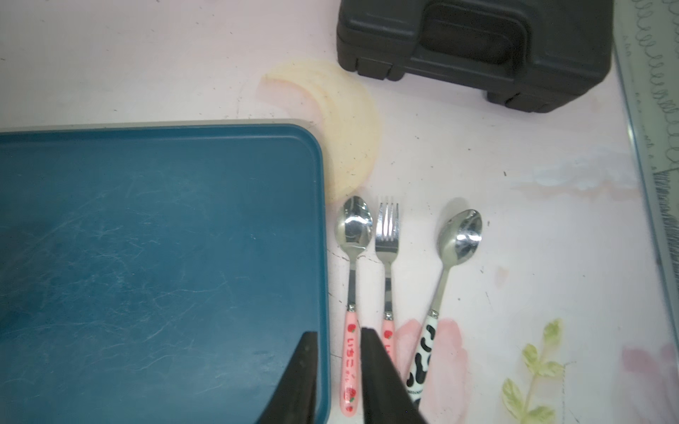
- The steel spoon at pixel (460, 231) would end up on which side, right or left, if the picture were turned through 180°?
- left
- If the steel spoon at pixel (460, 231) were pushed to the right in the image, would it end up nearer the photo's centre?
- no
